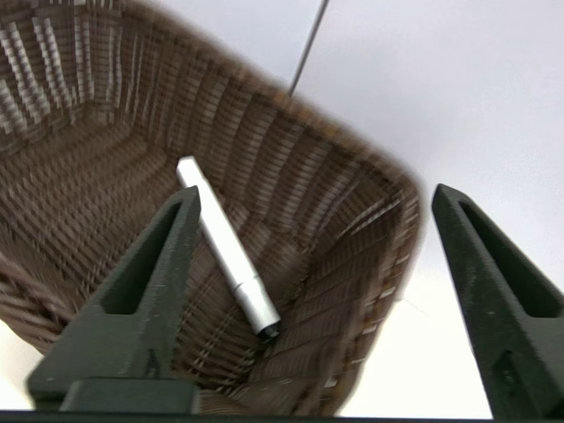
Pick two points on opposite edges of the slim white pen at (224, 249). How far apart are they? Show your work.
Physical size ≈ 2.0 cm
Edges: (214, 255), (240, 242)
Apparent size = √((240 - 214)² + (255 - 242)²) = 29 px
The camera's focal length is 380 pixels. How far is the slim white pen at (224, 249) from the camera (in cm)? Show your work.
Distance from the camera = focal length · physical size / apparent size = 380 · 2.0 / 29 = 26.2 cm
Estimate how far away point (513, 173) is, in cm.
21.4
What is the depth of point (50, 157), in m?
0.281
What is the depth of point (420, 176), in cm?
24.6
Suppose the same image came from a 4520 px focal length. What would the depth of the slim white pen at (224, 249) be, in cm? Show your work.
Distance from the camera = focal length · physical size / apparent size = 4520 · 2.0 / 29 = 311.7 cm
